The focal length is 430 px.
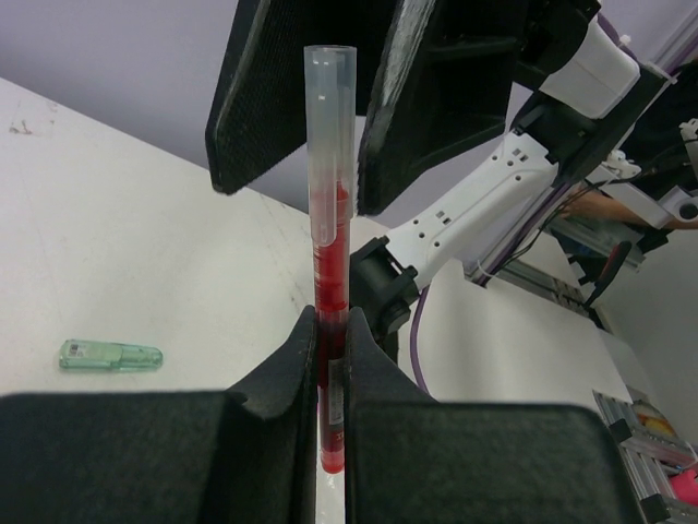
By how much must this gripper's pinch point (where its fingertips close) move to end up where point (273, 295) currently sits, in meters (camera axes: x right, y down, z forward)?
(-0.099, 0.015, 0.407)

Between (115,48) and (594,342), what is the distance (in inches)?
39.27

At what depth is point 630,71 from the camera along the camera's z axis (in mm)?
363

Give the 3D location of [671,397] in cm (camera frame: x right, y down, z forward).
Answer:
(168.2, 70.7, 223.9)

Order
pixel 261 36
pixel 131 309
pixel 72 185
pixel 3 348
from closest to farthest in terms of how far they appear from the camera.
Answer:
1. pixel 261 36
2. pixel 3 348
3. pixel 131 309
4. pixel 72 185

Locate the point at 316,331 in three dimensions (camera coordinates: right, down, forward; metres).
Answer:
(-0.012, 0.020, 0.129)

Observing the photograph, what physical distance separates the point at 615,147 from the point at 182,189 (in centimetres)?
57.0

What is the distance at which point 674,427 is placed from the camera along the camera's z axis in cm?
216.9

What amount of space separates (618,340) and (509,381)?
2446mm

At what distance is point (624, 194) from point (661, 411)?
218.1cm

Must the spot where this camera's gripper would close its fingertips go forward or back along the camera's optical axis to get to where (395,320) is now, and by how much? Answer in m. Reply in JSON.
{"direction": "forward", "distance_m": 0.296}

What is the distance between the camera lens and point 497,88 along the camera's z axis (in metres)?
0.126

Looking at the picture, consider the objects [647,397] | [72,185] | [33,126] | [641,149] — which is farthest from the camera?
[647,397]

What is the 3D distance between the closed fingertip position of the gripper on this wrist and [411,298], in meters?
0.311

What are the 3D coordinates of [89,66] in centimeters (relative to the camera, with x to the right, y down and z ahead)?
(-40.5, -30.3, 64.0)

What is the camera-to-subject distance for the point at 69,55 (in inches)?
24.89

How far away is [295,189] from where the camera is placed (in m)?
0.750

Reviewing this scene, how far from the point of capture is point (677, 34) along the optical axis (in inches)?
21.76

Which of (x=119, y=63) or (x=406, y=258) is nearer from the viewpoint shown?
(x=406, y=258)

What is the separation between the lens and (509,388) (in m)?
0.633

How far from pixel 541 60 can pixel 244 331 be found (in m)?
0.398

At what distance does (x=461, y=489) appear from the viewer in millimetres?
30

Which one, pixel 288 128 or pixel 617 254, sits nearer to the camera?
pixel 288 128

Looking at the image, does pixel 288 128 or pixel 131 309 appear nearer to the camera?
pixel 288 128

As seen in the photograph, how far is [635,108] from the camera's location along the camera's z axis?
420 mm

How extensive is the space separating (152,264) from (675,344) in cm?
272.8

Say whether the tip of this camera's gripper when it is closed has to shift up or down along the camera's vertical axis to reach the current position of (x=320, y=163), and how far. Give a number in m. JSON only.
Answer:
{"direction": "up", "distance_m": 0.049}
